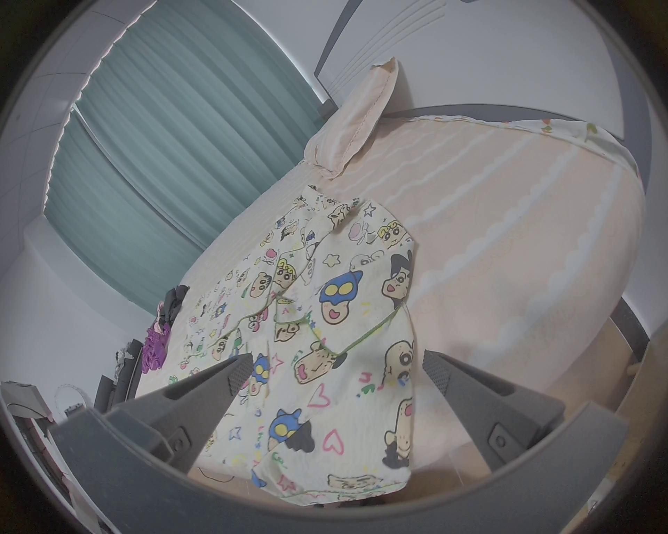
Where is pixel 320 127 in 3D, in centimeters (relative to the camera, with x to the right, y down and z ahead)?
(-11.6, -123.4, 134.1)

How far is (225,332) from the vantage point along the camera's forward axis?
0.974ft

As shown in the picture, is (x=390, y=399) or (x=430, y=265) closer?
(x=390, y=399)

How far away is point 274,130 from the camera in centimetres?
124.0

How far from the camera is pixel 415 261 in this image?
0.578 feet

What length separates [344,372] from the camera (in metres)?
0.136

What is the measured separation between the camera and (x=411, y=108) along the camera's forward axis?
451mm

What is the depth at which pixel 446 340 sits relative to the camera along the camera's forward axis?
11.9 cm

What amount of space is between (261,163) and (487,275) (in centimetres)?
170.9

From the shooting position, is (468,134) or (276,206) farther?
(276,206)

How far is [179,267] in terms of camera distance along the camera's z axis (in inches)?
63.68

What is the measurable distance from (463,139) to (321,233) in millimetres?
333

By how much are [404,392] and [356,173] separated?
0.443m

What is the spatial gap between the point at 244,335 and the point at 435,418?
260mm

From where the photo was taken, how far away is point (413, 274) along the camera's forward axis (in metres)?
0.168

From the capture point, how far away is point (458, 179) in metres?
0.208

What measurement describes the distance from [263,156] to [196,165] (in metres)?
0.609

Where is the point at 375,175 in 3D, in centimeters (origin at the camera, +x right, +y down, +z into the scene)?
(8.8, -19.2, 34.8)

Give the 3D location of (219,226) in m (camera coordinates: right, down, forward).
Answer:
(-1.113, -0.400, 1.553)

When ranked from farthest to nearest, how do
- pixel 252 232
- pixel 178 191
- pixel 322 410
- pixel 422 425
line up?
1. pixel 178 191
2. pixel 252 232
3. pixel 322 410
4. pixel 422 425

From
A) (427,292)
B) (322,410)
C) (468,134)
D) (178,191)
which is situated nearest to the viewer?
(322,410)

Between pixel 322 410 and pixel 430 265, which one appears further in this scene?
pixel 430 265

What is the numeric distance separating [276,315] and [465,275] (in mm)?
216
